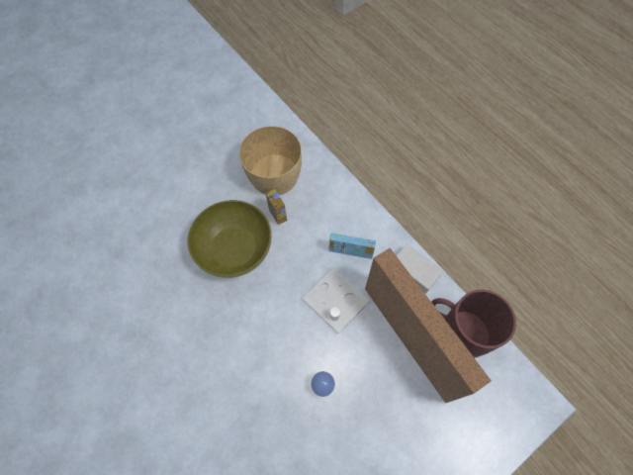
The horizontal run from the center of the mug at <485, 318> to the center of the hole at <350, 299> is 22.4 centimeters.
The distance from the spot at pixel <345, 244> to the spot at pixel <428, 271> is 17.0 centimeters.
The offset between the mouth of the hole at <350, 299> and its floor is 0.8 centimeters.
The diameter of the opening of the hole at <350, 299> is 2.6 centimeters.
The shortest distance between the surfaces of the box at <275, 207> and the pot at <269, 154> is 1.4 centimeters.
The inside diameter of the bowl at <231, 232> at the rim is 15.7 centimeters.
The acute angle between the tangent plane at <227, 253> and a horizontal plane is 0°.
